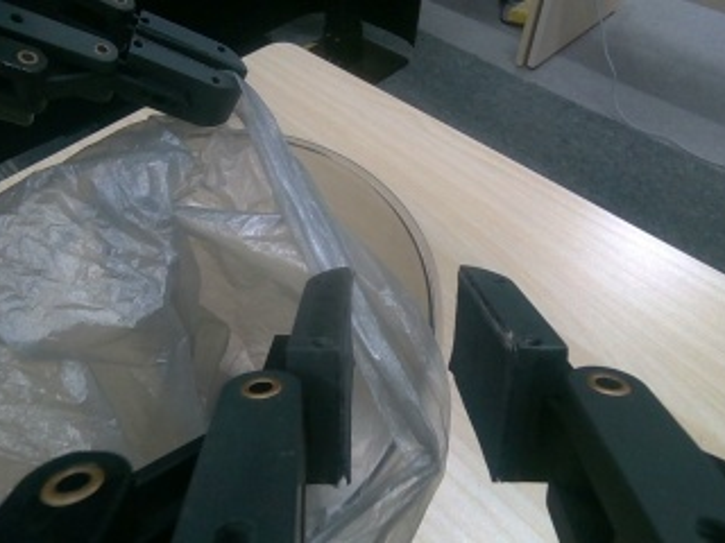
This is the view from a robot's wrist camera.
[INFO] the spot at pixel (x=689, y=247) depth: 1.189m.
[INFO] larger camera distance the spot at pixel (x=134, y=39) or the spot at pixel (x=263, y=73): The spot at pixel (x=263, y=73).
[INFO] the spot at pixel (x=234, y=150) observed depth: 0.181m.
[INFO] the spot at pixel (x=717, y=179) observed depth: 1.324m.
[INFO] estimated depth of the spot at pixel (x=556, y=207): 0.387m.
